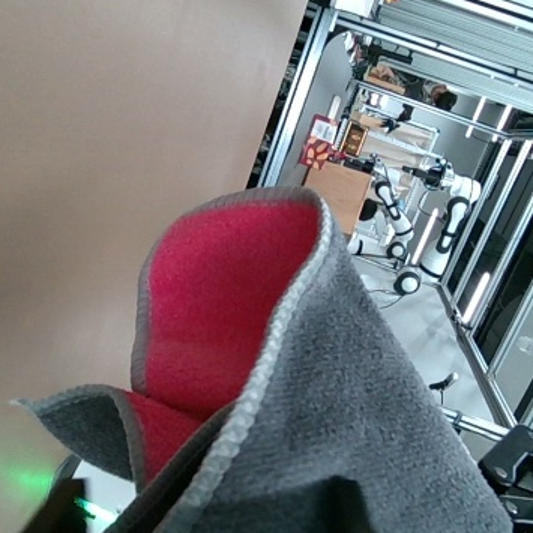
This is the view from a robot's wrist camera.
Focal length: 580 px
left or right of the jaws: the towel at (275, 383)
The answer is right.

